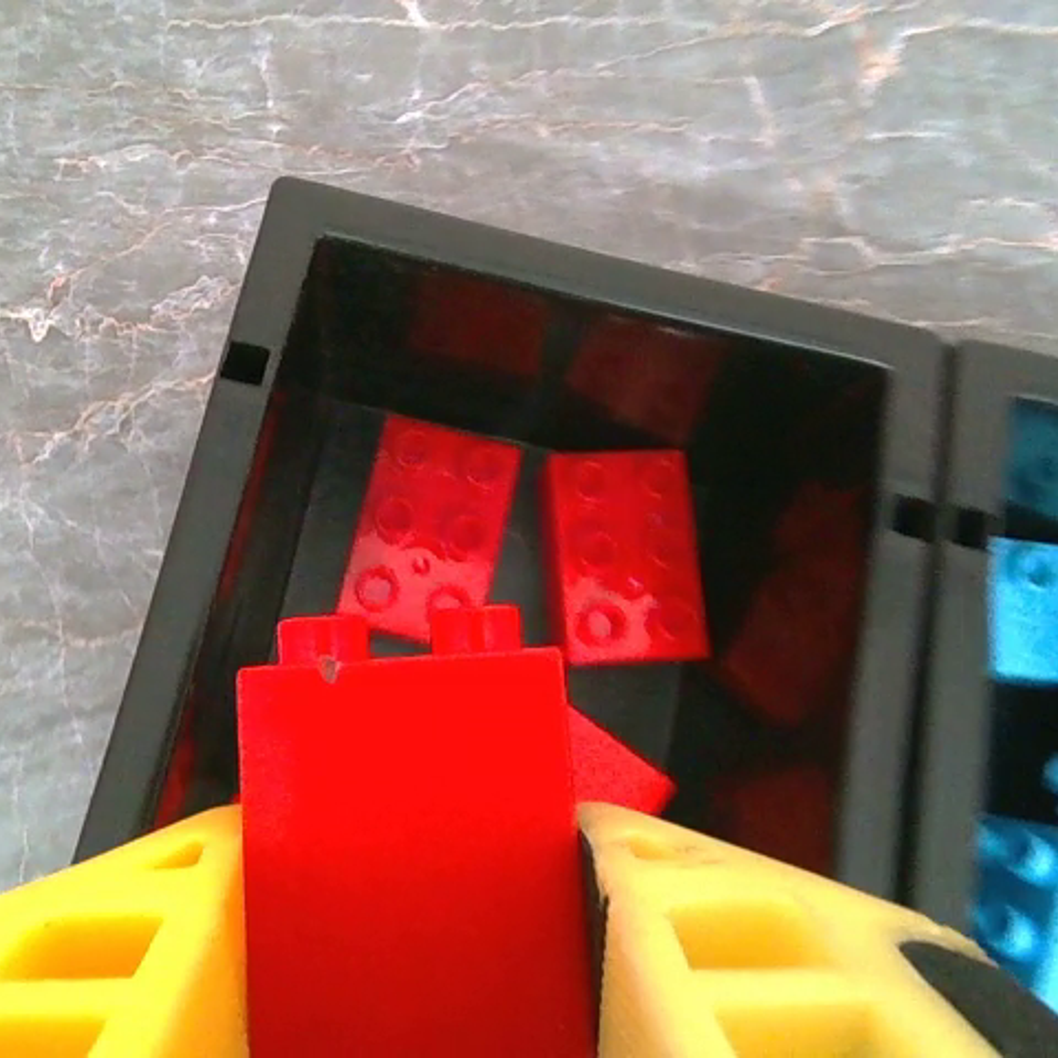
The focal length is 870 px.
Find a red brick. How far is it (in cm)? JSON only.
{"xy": [411, 860], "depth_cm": 8.1}
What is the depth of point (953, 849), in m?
0.130
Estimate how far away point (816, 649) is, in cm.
15.1
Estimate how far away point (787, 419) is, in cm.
17.0
